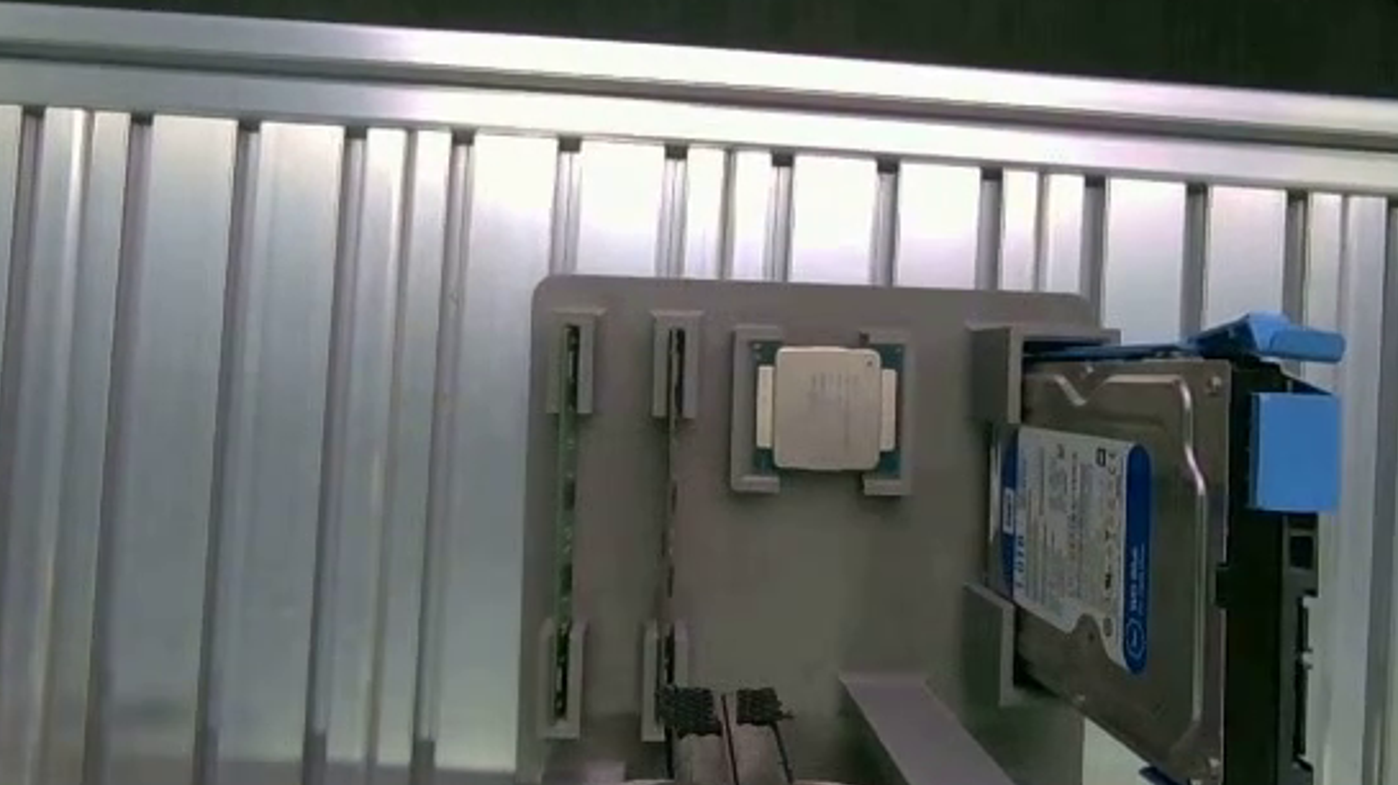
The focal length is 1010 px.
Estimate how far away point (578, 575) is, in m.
0.364
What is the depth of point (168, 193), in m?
0.371
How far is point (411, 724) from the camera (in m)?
0.366
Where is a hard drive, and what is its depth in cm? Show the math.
Pixel: (1150, 573)
Endpoints: (1154, 360), (1154, 765)
Size in pixels = 765 - 360 = 405 px
Actual size ≈ 10.0 cm
Depth = focal length × actual size / size in pixels = 1010 × 10.0 / 405 = 24.9 cm
